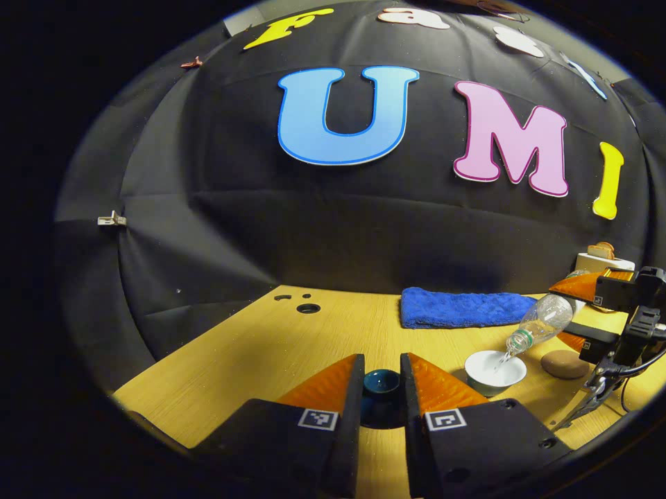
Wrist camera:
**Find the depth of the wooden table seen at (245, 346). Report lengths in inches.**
I'd estimate 12.2 inches.

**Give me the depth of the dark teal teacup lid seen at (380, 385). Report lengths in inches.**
Approximately 4.2 inches.

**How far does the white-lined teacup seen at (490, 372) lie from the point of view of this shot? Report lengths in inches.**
Approximately 6.7 inches.

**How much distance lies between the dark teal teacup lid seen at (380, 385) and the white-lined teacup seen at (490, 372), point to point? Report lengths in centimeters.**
My estimate is 17.9 centimeters.

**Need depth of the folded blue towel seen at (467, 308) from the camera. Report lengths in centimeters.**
Roughly 40.6 centimeters.

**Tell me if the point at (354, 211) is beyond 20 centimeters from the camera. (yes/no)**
yes

